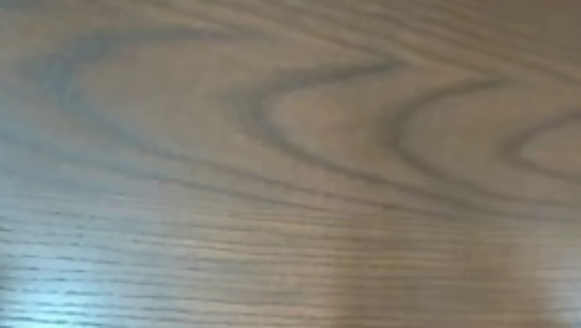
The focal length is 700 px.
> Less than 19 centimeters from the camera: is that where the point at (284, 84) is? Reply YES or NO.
NO
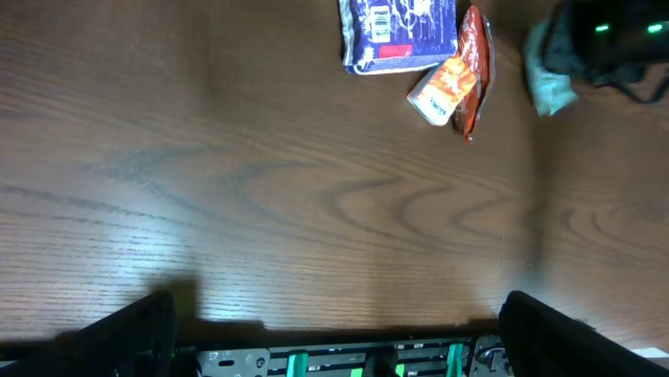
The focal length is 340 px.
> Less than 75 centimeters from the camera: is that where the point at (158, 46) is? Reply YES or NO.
YES
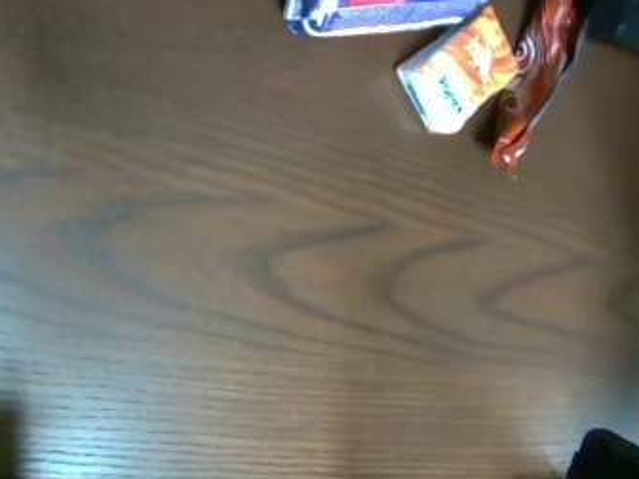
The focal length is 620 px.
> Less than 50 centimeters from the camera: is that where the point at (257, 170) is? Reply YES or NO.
YES
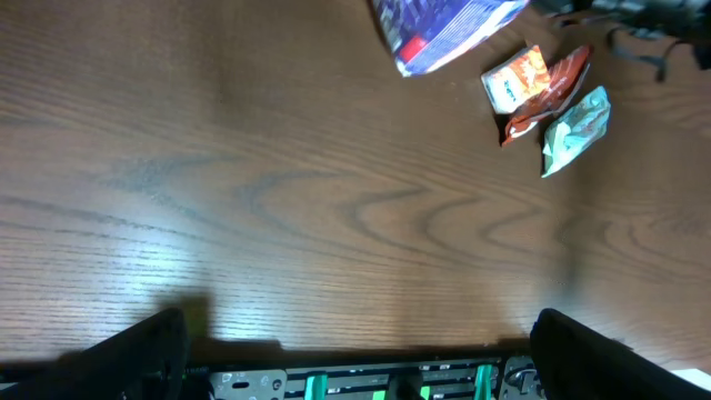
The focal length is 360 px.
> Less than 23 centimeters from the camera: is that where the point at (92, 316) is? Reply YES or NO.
NO
